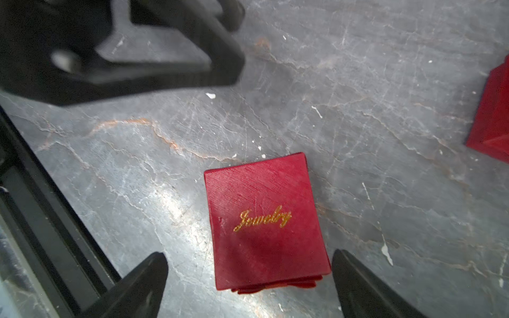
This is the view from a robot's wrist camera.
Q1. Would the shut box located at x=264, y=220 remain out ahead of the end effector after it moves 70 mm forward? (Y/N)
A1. N

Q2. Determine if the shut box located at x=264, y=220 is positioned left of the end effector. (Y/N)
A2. N

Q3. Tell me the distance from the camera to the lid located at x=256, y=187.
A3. Approximately 141 mm

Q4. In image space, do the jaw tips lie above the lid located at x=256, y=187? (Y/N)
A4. N

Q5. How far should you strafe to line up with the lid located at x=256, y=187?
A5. 4 mm right

